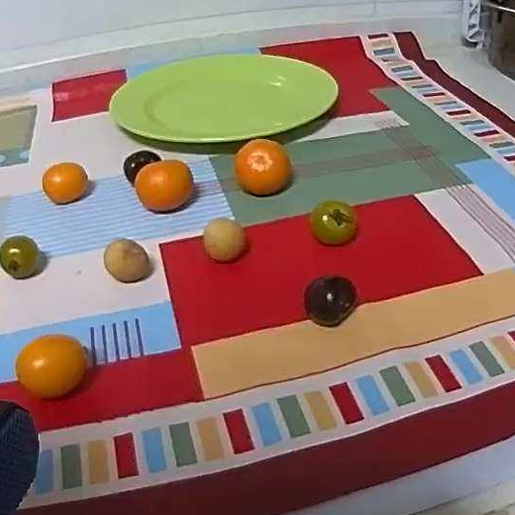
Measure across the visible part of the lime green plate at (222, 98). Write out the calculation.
Physical size ≈ 22.0 cm
Opposite edges: (109, 108), (336, 89)
Apparent size = sqrt((336 - 109)^2 + (108 - 89)^2) = 228 px
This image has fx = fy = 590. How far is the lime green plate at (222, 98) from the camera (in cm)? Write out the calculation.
Distance = focal length * physical size / apparent size = 590 * 22.0 / 228 = 56.9 cm
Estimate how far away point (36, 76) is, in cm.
61.6
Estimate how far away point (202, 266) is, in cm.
36.9
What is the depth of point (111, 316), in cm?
33.2
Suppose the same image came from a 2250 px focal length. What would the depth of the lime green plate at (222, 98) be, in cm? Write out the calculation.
Distance = focal length * physical size / apparent size = 2250 * 22.0 / 228 = 217.1 cm
